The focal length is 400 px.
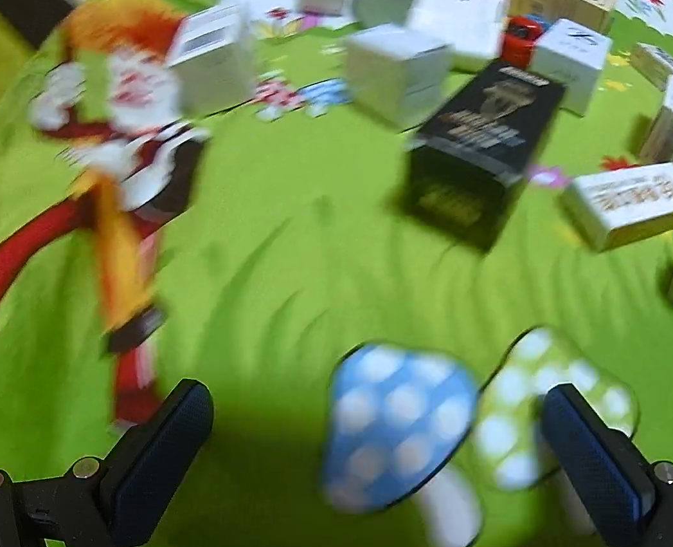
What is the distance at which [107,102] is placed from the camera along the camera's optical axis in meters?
0.175

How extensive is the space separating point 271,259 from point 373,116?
98 millimetres

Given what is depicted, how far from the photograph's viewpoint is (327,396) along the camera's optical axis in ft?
0.375

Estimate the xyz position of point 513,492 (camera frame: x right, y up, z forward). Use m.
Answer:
(0.048, -0.062, 0.090)

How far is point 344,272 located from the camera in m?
0.139

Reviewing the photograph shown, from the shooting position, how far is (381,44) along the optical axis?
162mm

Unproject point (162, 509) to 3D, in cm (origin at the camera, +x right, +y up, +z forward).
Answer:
(-4.4, -5.7, 7.8)

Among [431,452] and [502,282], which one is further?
[502,282]

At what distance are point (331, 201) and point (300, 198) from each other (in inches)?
0.51

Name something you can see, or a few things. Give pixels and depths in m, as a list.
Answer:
- black box (481,151): 0.114 m
- long white box (634,207): 0.127 m

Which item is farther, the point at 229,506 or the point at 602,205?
the point at 602,205

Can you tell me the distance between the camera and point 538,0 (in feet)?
0.834

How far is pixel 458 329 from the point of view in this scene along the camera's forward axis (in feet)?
0.402

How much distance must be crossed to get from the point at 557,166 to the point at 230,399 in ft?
0.568

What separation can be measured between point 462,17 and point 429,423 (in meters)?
0.246

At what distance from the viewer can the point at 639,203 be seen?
129 mm

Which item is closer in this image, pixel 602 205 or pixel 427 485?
pixel 427 485

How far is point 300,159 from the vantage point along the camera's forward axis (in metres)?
0.175
